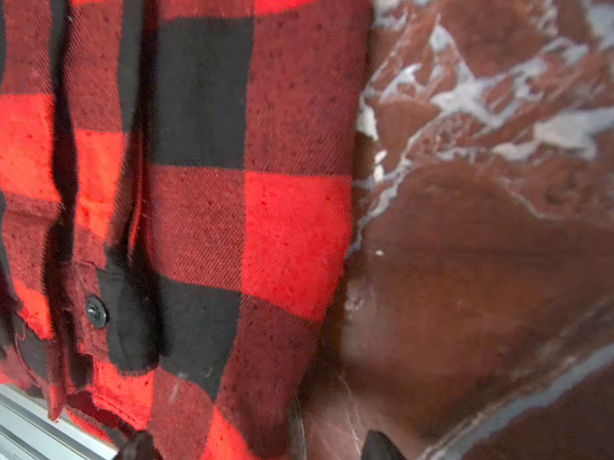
Input: Along the viewing direction, how far away is the spot at 190,441?
Output: 11.7 cm.
Input: How far is the spot at 190,441 located from the spot at 283,70?
Output: 11.9 cm.
Input: Judging from the image, how far is the spot at 209,431 from the spot at 173,419?
Output: 2.4 cm.
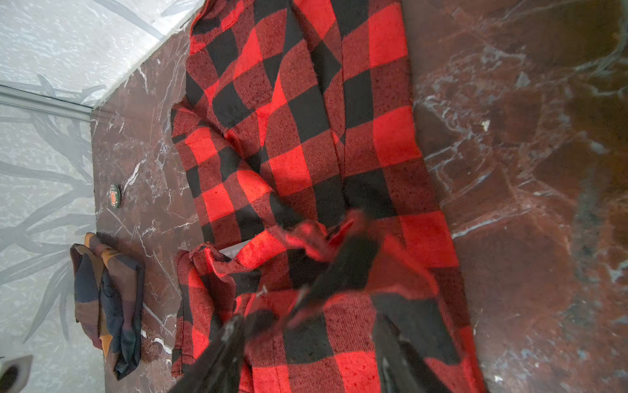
Input: Along the viewing direction, how far away is the spot at 65,19?
Output: 35.3 cm.
Input: How far is the spot at 185,303 located from the spot at 65,19?
Output: 46.9 cm.
Input: Judging from the image, how far is the spot at 561,337 from the spot at 423,200?
Output: 10.4 cm.
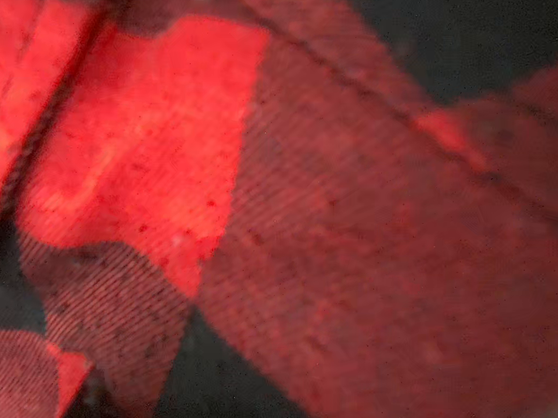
Input: Along the viewing direction, how far away is the spot at 276,63?
Output: 5.4 cm.
Input: How far is the spot at 395,60 located from the spot at 43,62?
Output: 5.2 cm.
Input: Judging from the image, how far is the spot at 276,63 from the spot at 81,145?
Output: 3.4 cm.
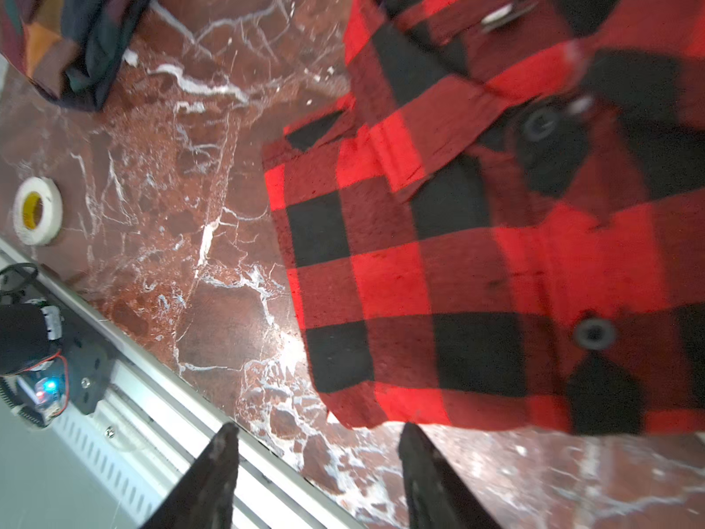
Input: Along the viewing direction, how far away is the spot at 179,503?
Output: 5.9 cm.
Input: How far is the spot at 480,241 located from the spot at 162,471?
Output: 30.4 cm.
Input: Judging from the image, how far is the spot at 615,465 from the spot at 268,415?
Output: 20.7 cm.
